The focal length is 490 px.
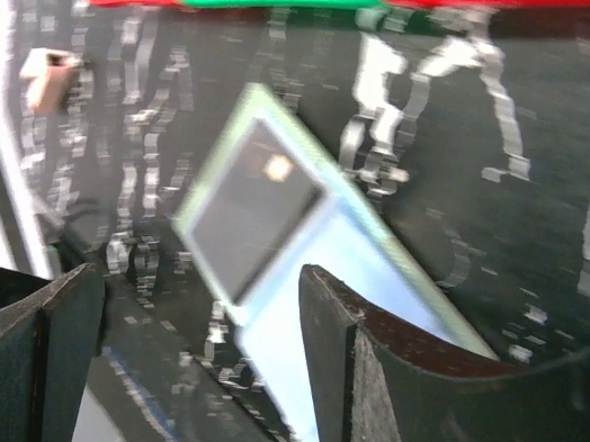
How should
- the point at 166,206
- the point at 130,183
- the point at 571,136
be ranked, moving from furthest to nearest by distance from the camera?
the point at 130,183, the point at 166,206, the point at 571,136

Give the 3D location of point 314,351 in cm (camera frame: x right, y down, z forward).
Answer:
(0.4, 3.3, 12.5)

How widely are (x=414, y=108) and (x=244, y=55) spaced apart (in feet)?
0.348

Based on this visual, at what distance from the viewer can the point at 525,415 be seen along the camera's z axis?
0.049 meters

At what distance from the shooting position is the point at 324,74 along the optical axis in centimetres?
21.7

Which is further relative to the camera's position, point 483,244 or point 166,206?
point 166,206

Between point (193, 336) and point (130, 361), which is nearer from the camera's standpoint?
point (193, 336)

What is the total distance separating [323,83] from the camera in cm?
21.8

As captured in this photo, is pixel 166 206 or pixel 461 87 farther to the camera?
pixel 166 206

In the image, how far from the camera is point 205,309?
0.290 metres

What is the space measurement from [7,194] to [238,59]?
0.146 metres

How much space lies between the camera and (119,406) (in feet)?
1.249

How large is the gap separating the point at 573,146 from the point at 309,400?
143mm

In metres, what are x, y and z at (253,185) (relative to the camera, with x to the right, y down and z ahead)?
(-0.021, -0.018, 0.241)

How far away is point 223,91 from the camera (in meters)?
0.267

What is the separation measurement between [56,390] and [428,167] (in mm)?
143

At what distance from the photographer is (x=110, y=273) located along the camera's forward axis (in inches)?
15.06

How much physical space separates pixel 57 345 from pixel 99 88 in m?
0.332

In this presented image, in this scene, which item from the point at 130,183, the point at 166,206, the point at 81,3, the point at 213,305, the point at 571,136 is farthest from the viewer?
the point at 81,3

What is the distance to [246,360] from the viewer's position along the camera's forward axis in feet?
0.864

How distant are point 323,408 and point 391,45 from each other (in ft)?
0.454

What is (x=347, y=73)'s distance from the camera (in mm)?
209

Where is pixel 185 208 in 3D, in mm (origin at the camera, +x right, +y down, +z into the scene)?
(-65, -7, 282)
